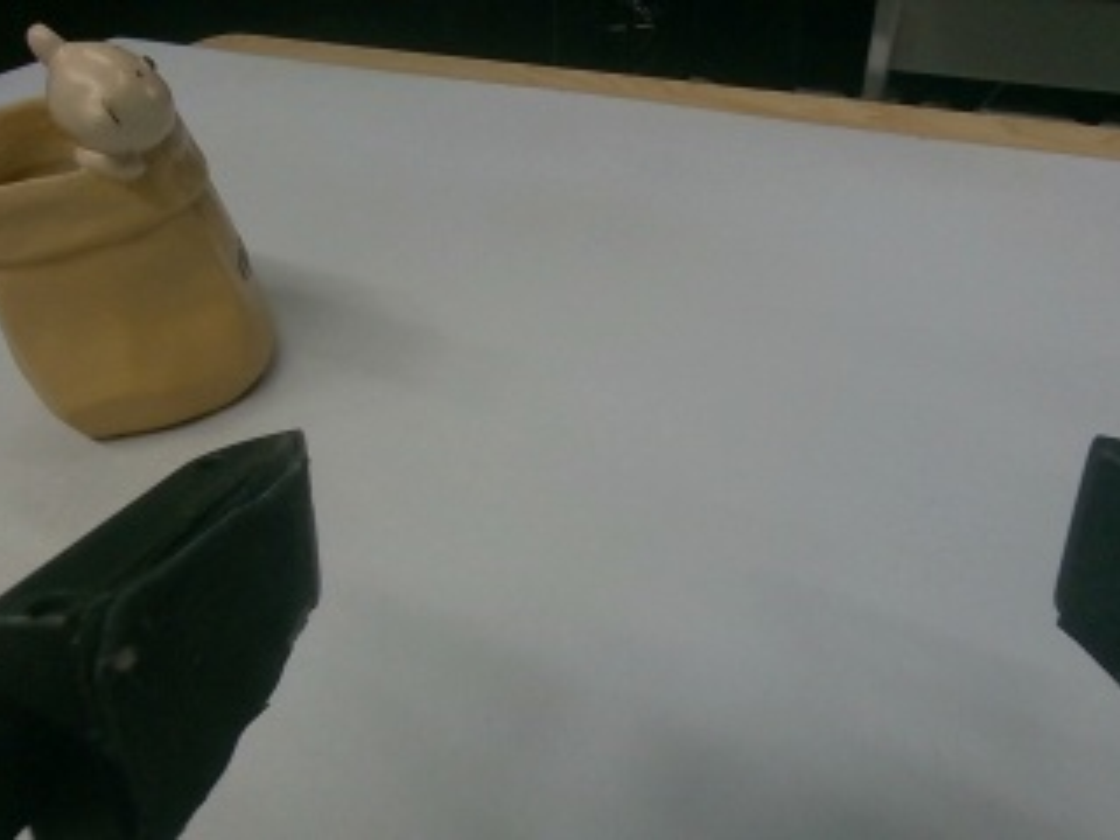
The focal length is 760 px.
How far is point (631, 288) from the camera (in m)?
0.28
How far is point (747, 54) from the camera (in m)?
1.68
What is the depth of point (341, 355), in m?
0.26
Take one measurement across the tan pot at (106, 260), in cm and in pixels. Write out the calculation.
Physical span ≈ 10.7 cm
Edges: (22, 102), (180, 418)
Span in the image = √((180 - 22)² + (418 - 102)²) = 353 px
